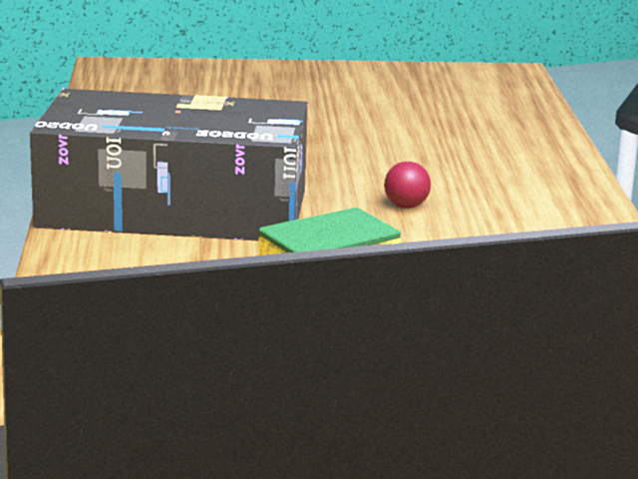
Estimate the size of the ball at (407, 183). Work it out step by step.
Real span ≈ 3.9 cm
Endpoints: (391, 201), (424, 167)
Span in the image = √((424 - 391)² + (201 - 167)²) = 47 px
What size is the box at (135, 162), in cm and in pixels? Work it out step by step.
Real span ≈ 22.5 cm
Endpoints: (31, 157), (305, 172)
Span in the image = √((305 - 31)² + (172 - 157)²) = 274 px
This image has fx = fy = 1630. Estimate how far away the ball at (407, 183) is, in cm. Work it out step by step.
Distance = focal length × real span / span in the image = 1630 × 3.9 / 47 = 135.3 cm
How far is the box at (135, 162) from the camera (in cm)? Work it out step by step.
Distance = focal length × real span / span in the image = 1630 × 22.5 / 274 = 133.9 cm
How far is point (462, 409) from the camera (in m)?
0.77
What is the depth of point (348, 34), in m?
4.22
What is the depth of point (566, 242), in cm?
74.1
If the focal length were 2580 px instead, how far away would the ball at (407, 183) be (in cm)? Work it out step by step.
Distance = focal length × real span / span in the image = 2580 × 3.9 / 47 = 214.1 cm
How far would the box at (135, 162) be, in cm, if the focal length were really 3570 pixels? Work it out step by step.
Distance = focal length × real span / span in the image = 3570 × 22.5 / 274 = 293.2 cm
